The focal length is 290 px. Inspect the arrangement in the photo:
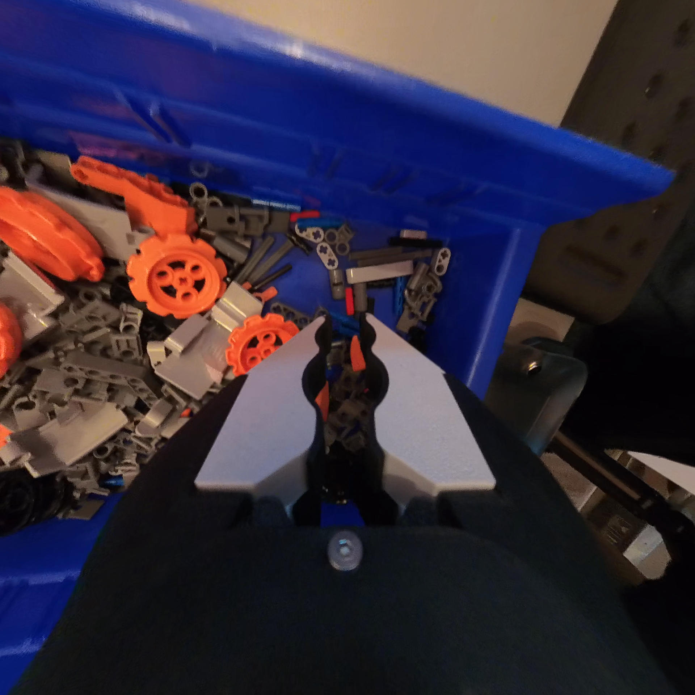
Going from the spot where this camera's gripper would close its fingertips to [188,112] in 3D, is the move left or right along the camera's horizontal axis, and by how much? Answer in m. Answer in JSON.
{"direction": "left", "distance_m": 0.041}

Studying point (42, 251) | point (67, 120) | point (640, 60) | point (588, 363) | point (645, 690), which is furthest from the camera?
point (588, 363)

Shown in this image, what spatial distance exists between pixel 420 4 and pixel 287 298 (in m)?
0.151

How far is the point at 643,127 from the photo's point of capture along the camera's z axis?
155mm

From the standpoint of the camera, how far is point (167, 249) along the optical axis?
12.3cm

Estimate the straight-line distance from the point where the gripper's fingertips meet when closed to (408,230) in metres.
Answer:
0.060

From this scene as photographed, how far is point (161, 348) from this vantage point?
0.146 m

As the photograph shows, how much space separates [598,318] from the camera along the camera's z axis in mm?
199

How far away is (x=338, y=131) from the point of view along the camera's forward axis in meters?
0.074

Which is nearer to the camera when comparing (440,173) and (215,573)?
(215,573)

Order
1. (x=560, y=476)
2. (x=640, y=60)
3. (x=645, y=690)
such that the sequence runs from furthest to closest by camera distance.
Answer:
(x=560, y=476) > (x=640, y=60) > (x=645, y=690)

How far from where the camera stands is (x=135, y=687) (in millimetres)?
36

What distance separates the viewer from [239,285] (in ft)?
0.474

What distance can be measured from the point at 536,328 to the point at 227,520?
22.6 centimetres

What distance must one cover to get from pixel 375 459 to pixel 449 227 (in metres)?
0.125

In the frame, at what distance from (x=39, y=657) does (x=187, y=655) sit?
2.3 centimetres

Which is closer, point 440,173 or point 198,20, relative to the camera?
point 198,20

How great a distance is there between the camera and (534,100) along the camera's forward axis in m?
0.158

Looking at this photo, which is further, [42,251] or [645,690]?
[42,251]

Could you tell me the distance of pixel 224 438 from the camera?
0.240 feet

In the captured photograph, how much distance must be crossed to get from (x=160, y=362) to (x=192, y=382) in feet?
0.084

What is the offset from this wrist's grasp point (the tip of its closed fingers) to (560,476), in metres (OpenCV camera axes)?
(0.994, 0.617, 1.211)

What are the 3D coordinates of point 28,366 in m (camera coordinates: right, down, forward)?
(-0.147, 0.009, 0.134)

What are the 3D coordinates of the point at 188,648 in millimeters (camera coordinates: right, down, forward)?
(-22, 41, 39)

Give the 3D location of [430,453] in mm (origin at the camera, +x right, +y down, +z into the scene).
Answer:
(20, 25, 69)

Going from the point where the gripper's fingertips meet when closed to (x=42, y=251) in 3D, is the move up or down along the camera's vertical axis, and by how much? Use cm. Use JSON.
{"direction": "up", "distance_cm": 2.3}

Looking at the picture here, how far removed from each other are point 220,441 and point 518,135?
100mm
